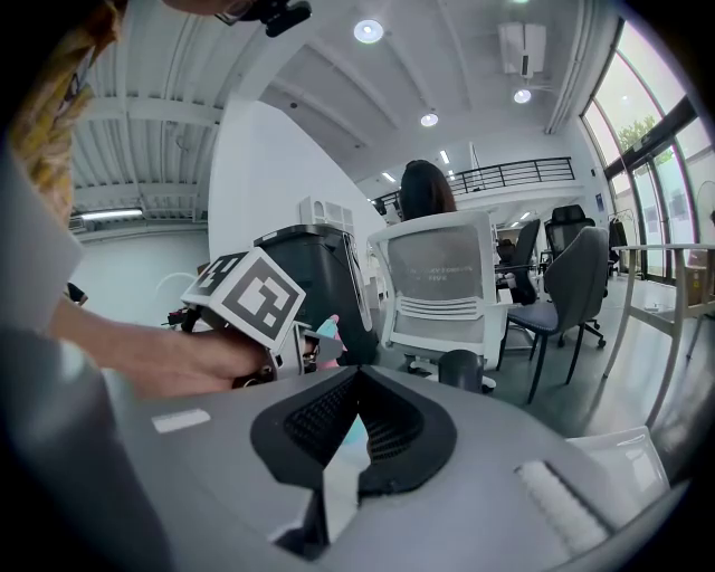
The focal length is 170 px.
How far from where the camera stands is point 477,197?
12.319ft

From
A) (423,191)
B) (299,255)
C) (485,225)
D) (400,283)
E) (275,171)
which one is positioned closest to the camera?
(485,225)

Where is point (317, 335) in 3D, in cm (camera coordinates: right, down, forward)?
(-4.7, 5.9, 18.3)

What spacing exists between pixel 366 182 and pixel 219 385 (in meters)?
7.062

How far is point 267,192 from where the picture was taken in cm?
183.8

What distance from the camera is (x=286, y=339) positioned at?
0.133 meters

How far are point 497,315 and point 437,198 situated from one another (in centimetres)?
45.5

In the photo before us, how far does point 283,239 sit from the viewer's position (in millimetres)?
876

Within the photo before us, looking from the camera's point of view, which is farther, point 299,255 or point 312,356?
point 299,255

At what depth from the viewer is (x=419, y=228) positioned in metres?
0.491

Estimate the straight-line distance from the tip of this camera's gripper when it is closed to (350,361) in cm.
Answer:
92.7

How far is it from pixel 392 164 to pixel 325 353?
631.1 cm

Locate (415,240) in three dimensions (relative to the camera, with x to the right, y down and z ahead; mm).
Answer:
(183, -139, 527)

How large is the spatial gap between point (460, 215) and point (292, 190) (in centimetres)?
242.1

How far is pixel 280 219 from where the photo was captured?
2.006 metres

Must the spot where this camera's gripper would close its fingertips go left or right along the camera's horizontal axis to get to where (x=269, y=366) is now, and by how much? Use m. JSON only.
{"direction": "left", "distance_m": 0.068}

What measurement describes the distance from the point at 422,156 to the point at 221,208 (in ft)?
18.608

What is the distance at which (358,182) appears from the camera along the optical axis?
5975mm

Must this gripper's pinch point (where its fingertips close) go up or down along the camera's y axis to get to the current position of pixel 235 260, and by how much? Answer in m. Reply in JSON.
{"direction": "up", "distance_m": 0.071}

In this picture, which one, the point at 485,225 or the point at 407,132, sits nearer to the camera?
the point at 485,225

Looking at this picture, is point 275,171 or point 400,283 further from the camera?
point 275,171

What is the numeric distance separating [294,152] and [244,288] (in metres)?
3.083

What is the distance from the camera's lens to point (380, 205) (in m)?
5.912

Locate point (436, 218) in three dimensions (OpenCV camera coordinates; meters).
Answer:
(0.228, -0.192, 0.455)

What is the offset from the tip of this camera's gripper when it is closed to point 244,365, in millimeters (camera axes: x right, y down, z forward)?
(-85, 13, 5)

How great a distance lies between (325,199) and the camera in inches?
105.68

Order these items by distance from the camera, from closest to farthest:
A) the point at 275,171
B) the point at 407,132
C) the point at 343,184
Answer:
1. the point at 275,171
2. the point at 343,184
3. the point at 407,132
